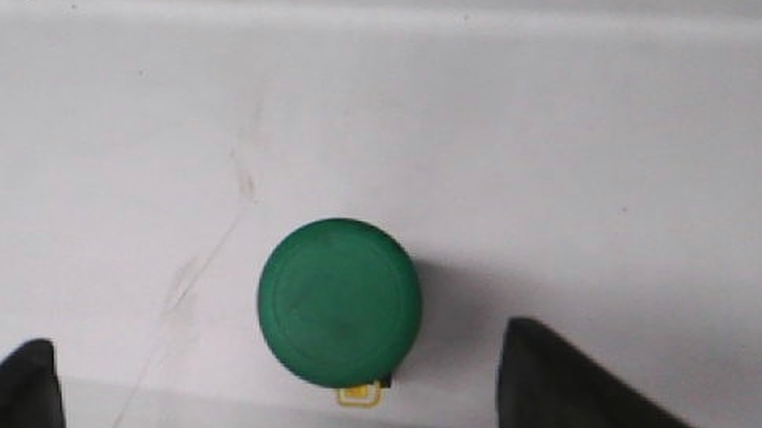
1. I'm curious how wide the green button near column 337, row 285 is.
37 millimeters
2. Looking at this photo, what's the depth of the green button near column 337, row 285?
179 millimeters
